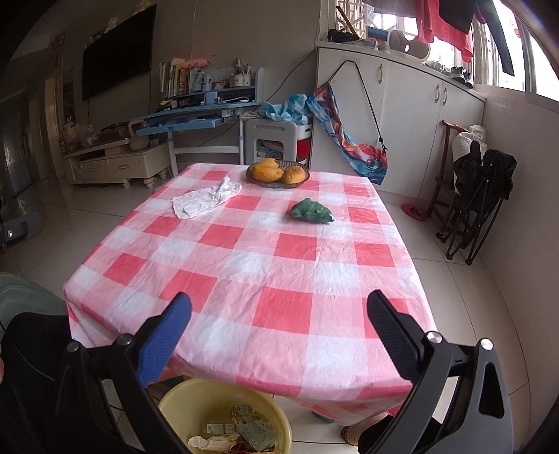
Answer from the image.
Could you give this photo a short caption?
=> A robot gripper faces a cloth-covered table in a lived-in room with white cabinets and hanging laundry.
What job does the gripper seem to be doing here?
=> It may be clearing crumpled items off the table into the bin below, though the gripper isn't holding anything yet.
Does the camera see the red-and-white checked counter located at <245, 265> from a shorter distance than the crumpled white paper tissue located at <204, 201>? Reply YES or NO.
=> YES
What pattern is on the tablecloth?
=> It has a pink-red and white checked pattern.
